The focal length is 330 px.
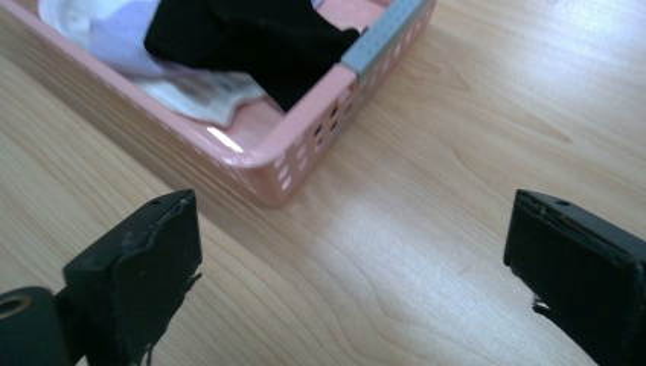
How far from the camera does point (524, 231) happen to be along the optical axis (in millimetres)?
81

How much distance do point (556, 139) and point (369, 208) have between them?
13.3cm

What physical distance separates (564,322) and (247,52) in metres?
0.22

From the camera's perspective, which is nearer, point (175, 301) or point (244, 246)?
point (175, 301)

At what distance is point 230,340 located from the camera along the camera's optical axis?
183 mm

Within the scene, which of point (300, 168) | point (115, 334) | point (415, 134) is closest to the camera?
point (115, 334)

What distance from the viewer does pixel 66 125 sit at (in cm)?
24.1

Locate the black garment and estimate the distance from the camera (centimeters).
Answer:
(259, 38), 21.2 centimeters

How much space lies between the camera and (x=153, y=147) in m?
0.23

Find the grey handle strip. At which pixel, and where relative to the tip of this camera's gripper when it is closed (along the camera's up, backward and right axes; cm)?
[381, 35], offset (7.3, -3.7, 1.8)

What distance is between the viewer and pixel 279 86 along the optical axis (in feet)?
0.76

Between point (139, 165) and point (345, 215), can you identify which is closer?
point (345, 215)

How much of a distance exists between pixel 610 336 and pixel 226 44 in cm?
23.2

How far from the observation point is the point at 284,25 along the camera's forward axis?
25.2 cm

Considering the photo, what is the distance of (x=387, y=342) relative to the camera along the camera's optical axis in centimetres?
17.8

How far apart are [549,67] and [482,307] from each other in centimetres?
17.9

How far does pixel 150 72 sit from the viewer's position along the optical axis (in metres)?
0.24

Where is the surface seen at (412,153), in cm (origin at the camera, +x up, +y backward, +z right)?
(1.9, -21.9, 5.9)

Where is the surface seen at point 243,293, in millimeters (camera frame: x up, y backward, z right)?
(-64, -192, -46)
